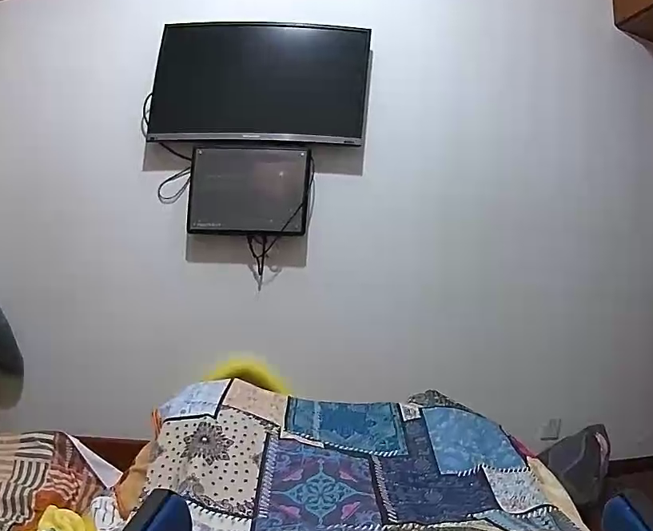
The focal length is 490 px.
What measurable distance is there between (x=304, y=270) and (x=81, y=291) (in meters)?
0.81

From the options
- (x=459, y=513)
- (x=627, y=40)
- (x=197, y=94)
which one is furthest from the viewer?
(x=627, y=40)

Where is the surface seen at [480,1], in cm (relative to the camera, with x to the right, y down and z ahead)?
(54.6, -105.7, 165.5)

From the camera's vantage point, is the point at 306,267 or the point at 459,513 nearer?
the point at 459,513

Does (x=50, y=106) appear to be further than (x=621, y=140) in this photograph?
No

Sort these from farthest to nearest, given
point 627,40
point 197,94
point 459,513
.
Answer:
point 627,40
point 197,94
point 459,513

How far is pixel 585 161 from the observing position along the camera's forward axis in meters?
1.71

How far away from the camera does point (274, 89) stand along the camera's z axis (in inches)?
61.38

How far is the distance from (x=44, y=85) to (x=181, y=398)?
1.42 m

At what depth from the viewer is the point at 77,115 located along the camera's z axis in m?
1.58

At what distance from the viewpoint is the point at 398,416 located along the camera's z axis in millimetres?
1017

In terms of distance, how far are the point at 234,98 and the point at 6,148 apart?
92.5cm

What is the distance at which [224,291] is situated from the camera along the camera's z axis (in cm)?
164.8

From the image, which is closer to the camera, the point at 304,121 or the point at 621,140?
the point at 304,121

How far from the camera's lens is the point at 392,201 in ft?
5.48

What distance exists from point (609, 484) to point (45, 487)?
2.07 metres

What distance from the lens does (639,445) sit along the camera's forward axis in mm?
1808

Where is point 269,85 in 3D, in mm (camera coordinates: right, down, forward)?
(-199, -602, 1557)

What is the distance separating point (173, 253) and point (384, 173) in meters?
0.77

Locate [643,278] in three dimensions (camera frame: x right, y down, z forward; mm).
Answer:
(1312, 7, 1751)

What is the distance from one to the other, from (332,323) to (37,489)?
1087mm

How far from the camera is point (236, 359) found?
1662 mm

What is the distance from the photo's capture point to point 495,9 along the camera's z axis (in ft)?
5.45
